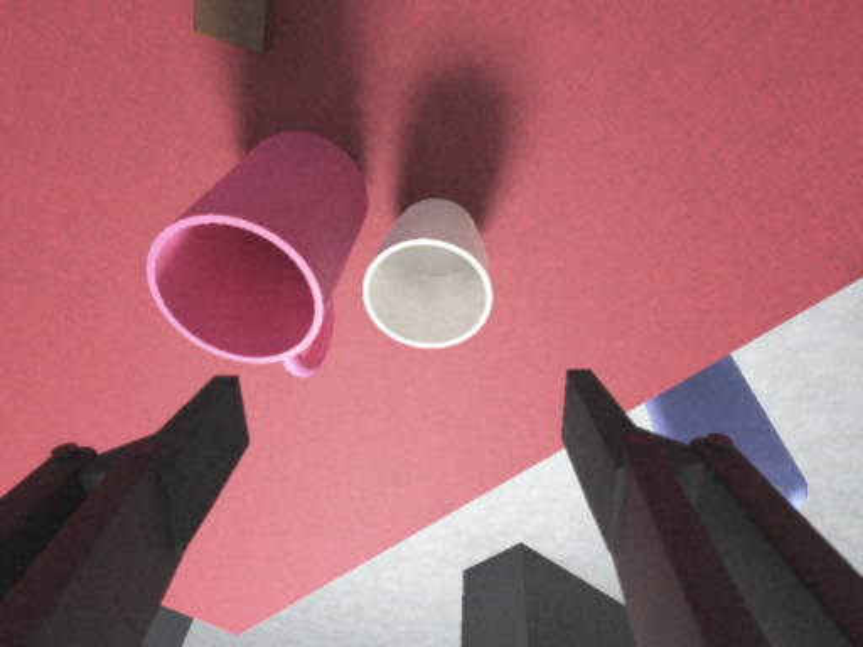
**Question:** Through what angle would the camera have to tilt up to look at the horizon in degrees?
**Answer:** 53 degrees

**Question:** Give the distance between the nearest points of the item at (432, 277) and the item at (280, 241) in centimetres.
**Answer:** 1.1 centimetres

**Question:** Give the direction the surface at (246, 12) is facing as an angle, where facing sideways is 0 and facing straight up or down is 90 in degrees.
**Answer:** 90 degrees

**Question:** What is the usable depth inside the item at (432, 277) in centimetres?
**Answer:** 5.9 centimetres

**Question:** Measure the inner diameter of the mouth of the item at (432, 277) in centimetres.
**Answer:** 5.9 centimetres

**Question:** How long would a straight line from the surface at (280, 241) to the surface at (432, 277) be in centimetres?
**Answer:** 13.1 centimetres

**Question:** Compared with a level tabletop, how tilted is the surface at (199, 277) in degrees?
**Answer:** 90 degrees

